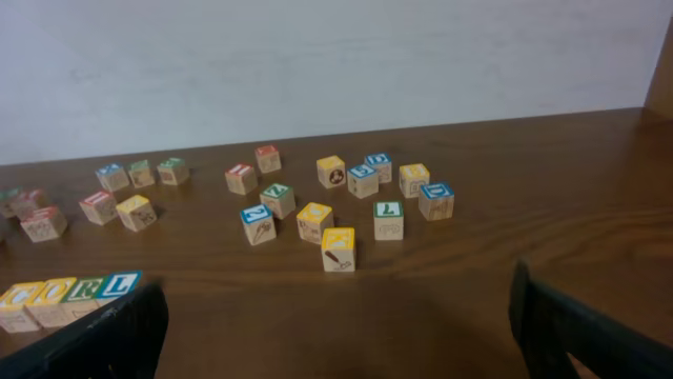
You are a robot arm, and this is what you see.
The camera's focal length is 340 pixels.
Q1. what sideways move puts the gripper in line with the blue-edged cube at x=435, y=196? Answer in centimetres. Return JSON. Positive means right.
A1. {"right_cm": 11.1}

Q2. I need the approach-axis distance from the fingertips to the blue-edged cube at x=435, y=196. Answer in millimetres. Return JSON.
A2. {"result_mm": 266}

